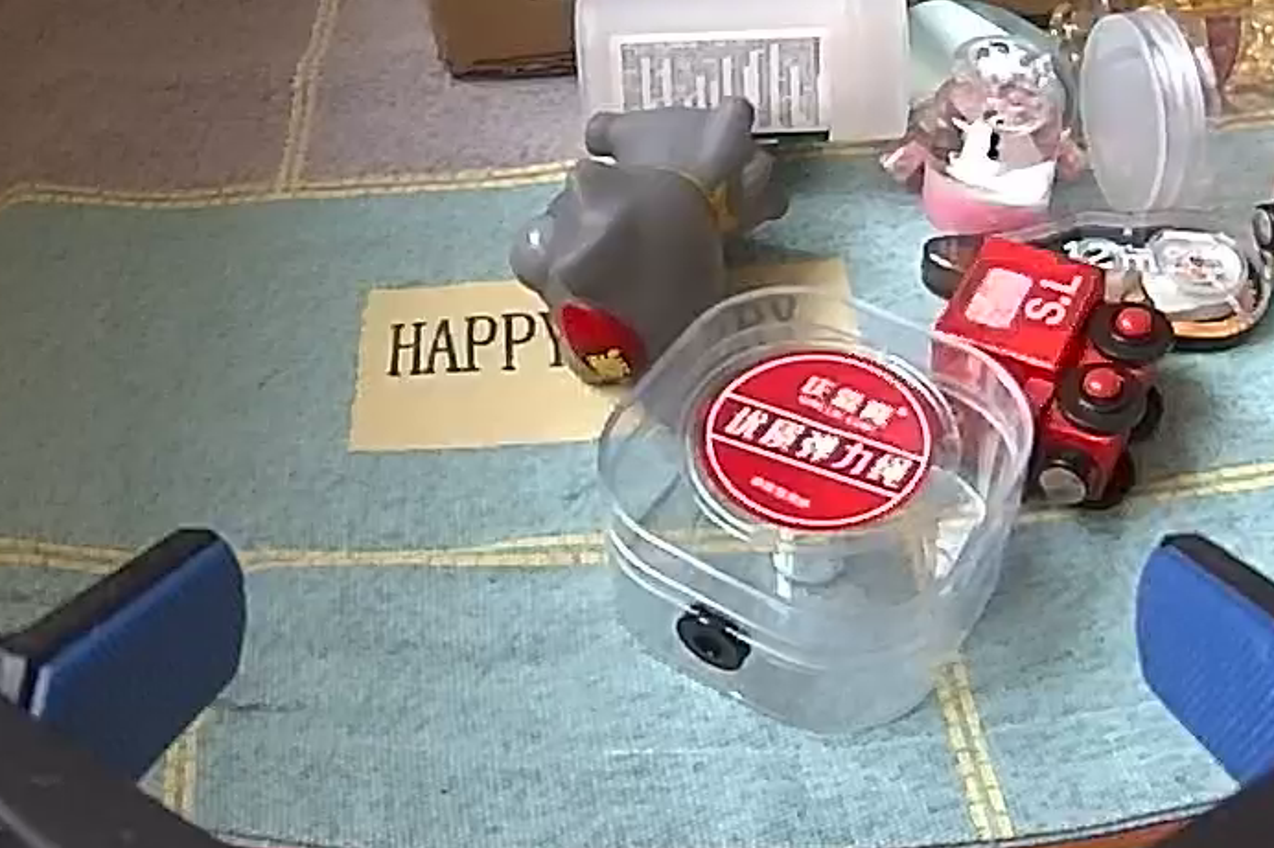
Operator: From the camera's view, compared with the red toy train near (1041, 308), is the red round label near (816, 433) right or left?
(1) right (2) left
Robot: 2
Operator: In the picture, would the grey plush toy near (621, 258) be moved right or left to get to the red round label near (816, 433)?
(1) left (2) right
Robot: 2
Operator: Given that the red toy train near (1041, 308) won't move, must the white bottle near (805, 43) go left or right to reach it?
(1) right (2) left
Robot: 1
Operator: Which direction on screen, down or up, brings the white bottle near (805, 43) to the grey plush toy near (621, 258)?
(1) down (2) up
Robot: 1
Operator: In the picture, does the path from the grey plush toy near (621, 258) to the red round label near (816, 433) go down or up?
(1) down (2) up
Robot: 1
